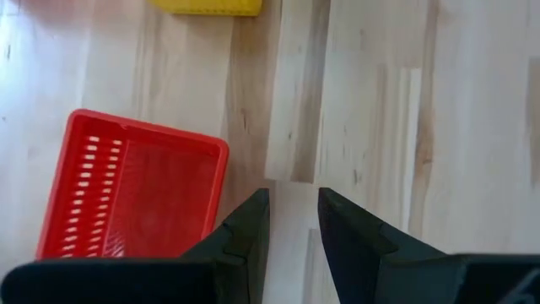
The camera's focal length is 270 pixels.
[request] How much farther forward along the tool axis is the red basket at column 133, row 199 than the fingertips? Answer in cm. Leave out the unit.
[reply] 12
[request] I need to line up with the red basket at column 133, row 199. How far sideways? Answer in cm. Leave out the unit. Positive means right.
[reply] -13
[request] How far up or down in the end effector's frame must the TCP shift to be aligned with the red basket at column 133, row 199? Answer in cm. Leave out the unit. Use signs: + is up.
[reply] -7
